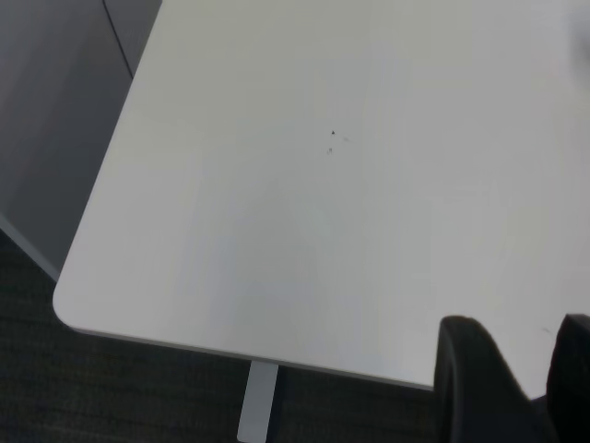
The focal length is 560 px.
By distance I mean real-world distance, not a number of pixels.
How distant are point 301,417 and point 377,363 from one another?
0.707 meters

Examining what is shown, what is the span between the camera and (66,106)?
0.964m

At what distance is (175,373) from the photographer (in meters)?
1.179

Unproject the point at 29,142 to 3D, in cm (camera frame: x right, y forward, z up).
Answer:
(-41.7, 87.7, 13.2)

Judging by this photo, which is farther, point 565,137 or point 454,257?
point 565,137

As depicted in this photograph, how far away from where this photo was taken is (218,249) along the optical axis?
1.709ft

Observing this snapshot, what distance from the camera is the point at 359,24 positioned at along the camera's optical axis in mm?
642

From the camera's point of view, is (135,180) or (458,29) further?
(458,29)

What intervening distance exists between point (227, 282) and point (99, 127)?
0.702m

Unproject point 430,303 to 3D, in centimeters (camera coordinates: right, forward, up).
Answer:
(11.2, 49.2, -6.5)

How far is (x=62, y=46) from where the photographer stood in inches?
36.47

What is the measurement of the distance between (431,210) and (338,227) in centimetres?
9.0

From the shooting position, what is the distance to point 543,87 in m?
0.595

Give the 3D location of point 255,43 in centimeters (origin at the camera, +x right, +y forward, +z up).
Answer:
(-5.1, 63.3, 20.6)

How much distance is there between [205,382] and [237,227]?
2.385ft

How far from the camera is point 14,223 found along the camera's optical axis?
86.5 centimetres

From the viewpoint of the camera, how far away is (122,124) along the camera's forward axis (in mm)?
588

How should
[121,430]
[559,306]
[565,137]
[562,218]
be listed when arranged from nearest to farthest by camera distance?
[559,306] < [562,218] < [565,137] < [121,430]

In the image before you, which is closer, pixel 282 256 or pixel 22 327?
pixel 282 256

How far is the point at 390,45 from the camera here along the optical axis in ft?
2.056

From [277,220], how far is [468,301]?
18.7 cm

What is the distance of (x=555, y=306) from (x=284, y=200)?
10.14 inches

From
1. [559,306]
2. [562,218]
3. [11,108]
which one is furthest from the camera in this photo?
[11,108]
